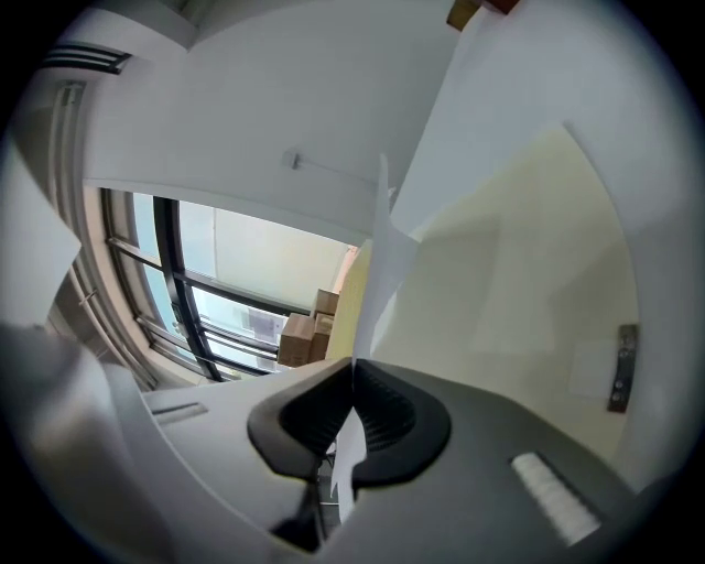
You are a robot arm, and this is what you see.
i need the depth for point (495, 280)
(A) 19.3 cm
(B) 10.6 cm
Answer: (B) 10.6 cm
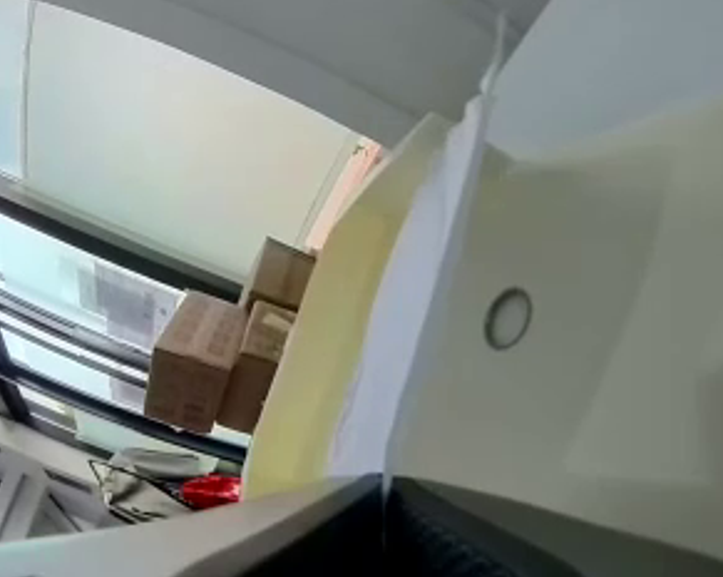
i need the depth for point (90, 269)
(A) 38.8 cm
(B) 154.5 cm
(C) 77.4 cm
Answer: (B) 154.5 cm
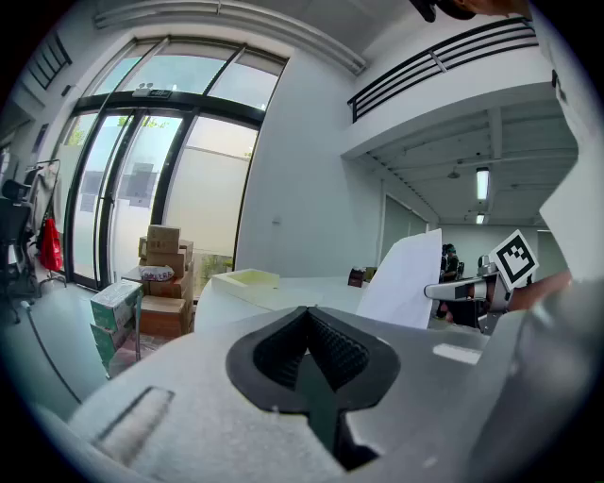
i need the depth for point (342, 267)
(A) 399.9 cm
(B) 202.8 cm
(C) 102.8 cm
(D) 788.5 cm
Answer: (B) 202.8 cm
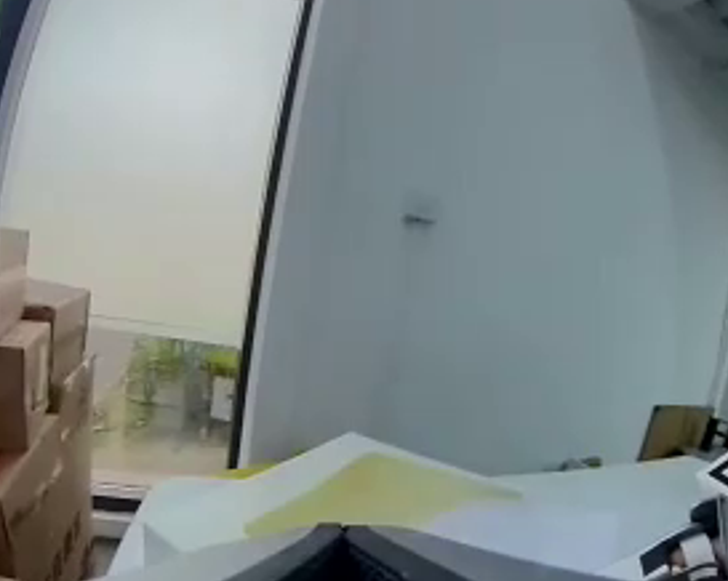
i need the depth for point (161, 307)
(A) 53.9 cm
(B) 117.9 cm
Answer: (B) 117.9 cm
